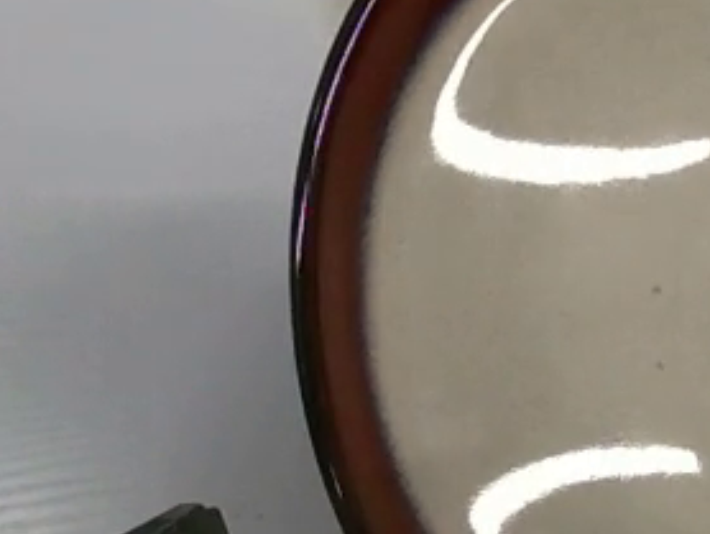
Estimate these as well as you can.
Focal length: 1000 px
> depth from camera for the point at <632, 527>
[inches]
Around 7.4 in.
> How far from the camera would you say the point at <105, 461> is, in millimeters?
Maybe 302 mm.
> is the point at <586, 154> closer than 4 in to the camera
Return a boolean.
False
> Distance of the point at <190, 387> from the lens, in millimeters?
I'd say 316 mm.
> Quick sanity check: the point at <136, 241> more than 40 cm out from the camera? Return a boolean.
False
